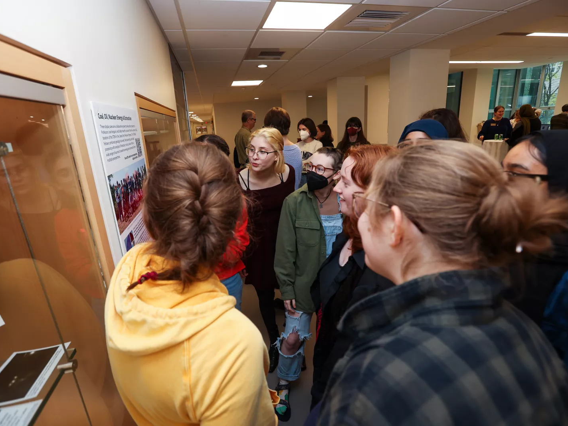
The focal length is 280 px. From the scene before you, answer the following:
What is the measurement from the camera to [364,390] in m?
0.57

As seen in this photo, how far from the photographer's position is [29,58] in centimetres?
68

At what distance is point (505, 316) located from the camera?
0.63 metres

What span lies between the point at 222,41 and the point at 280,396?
3.93m

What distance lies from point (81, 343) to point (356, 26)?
398 centimetres

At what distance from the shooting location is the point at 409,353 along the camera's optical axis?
1.87ft

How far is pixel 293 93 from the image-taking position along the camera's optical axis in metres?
10.2

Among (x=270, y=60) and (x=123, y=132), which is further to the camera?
(x=270, y=60)

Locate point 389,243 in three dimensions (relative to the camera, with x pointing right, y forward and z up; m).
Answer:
(0.28, 0.77, -0.08)

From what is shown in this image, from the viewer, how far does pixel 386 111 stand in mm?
10048

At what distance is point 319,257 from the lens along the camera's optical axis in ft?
5.99

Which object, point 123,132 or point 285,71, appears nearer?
point 123,132

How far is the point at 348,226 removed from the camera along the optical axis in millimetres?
1428

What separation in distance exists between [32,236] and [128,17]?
152cm

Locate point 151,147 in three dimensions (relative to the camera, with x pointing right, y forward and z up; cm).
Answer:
(-101, 214, 50)

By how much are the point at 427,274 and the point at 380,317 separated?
157mm

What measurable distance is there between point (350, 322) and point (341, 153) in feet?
4.46

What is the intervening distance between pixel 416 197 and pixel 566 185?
88 centimetres

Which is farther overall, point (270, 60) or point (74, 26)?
point (270, 60)

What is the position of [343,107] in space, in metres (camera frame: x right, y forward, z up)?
(1.68, 7.96, 2.97)

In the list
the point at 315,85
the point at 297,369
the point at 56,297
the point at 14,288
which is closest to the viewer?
the point at 14,288

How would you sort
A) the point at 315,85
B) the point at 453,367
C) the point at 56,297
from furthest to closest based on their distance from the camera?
the point at 315,85, the point at 56,297, the point at 453,367

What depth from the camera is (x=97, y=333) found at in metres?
1.08
